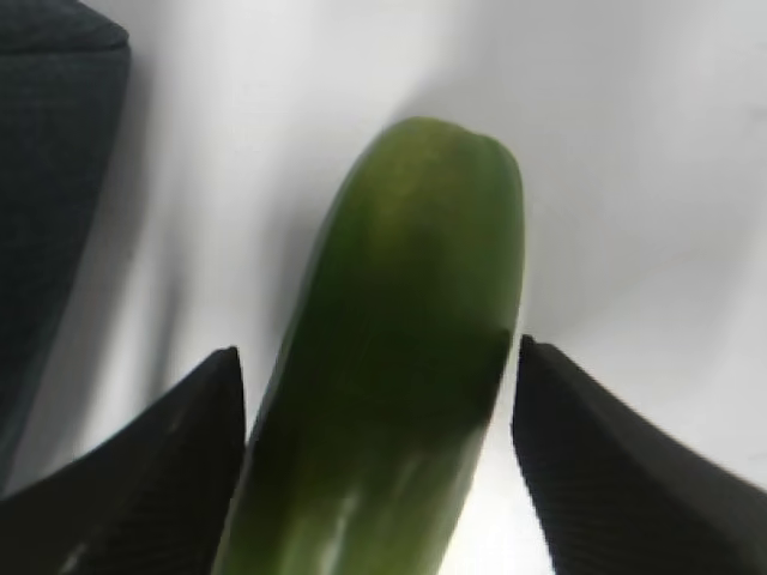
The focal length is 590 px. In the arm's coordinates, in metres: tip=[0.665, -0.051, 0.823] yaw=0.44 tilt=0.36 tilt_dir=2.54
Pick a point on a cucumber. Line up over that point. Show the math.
Cucumber: at (372, 424)
Going straight down, the gripper lands at: (380, 388)
Gap right in the image ~ 0.003 m
Gap up in the image ~ 0.001 m
Image right, in the arm's axes = (cos(yaw), sin(yaw)) = (cos(0.44), sin(0.44)) = (0.905, 0.426)
Image up, in the arm's axes = (-sin(yaw), cos(yaw)) = (-0.426, 0.905)
Move = gap right * image right + gap up * image up = 0.003 * (0.905, 0.426) + 0.001 * (-0.426, 0.905) = (0.002, 0.002) m
Goal = tip + move = (0.665, -0.051) + (0.002, 0.002) = (0.667, -0.049) m
Length of the move = sqrt(0.002**2 + 0.002**2) = 0.003 m
Already lined up (within 0.02 m)? 0.003 < 0.02, so yes
